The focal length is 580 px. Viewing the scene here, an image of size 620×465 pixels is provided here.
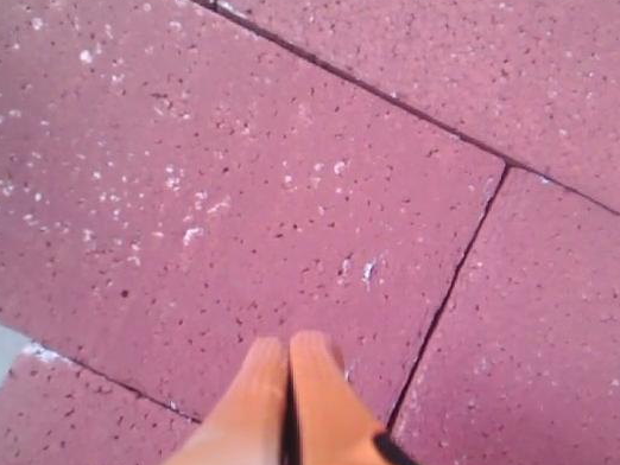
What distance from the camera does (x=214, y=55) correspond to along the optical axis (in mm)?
187

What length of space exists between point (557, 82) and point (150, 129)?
0.438 feet

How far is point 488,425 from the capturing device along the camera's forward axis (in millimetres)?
185

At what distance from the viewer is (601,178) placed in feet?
0.638

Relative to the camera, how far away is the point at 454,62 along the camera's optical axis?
193mm

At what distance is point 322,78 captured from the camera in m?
0.189

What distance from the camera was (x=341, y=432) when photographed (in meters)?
0.081

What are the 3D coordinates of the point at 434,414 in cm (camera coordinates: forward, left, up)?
(18.5, -3.8, -5.7)

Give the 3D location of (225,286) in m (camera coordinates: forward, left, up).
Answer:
(0.182, 0.027, -0.017)

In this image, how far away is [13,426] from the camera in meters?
0.174

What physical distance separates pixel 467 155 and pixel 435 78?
27 millimetres

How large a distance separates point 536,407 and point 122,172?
0.488 ft

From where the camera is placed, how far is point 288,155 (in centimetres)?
18.7

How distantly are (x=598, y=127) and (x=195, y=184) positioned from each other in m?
0.132

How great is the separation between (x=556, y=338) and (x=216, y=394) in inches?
4.25

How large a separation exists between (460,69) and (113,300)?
0.437 ft

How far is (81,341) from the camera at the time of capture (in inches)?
6.97

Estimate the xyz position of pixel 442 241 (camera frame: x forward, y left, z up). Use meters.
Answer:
(0.189, -0.042, -0.003)
